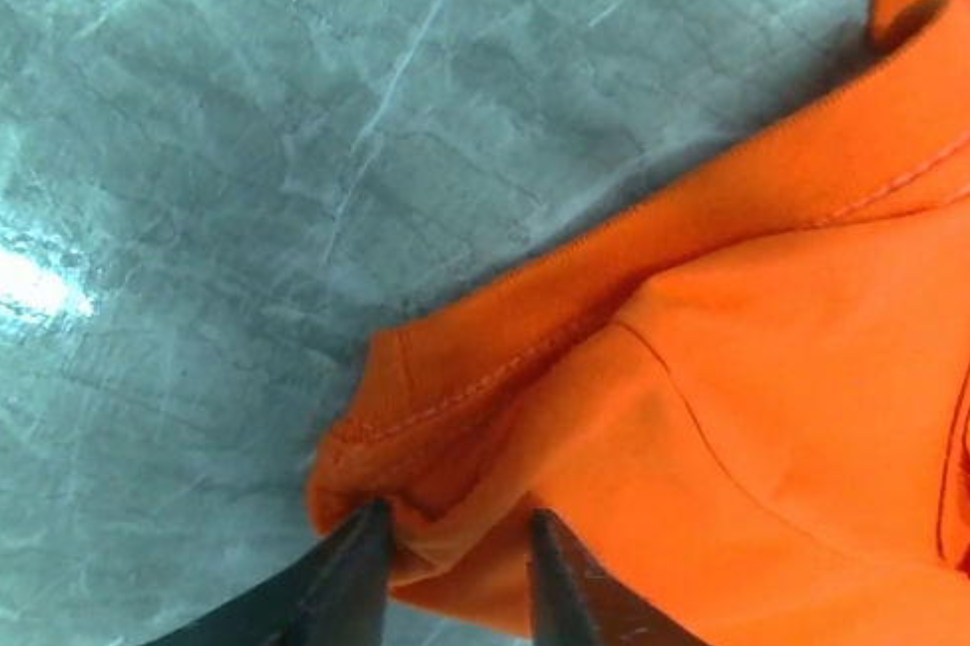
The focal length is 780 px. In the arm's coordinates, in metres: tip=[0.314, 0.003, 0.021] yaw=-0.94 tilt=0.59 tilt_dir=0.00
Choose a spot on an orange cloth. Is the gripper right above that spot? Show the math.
Orange cloth: pixel (817, 391)
Spot straight below the gripper: (458, 524)
Offset right in the image ≈ 0.083 m
Offset up in the image ≈ 0.016 m
Image right, in the arm's axes = (cos(yaw), sin(yaw)) = (cos(-0.94), sin(-0.94)) = (0.590, -0.808)
Image up, in the arm's axes = (-sin(yaw), cos(yaw)) = (0.808, 0.590)
Move = offset right * image right + offset up * image up = 0.083 * (0.590, -0.808) + 0.016 * (0.808, 0.590) = (0.062, -0.058) m
Target = tip + move = (0.314, 0.003) + (0.062, -0.058) = (0.376, -0.055) m
Length of the move = sqrt(0.062^2 + (-0.058)^2) = 0.085 m
Lined up (within 0.02 m)? 0.085 >= 0.02, so no
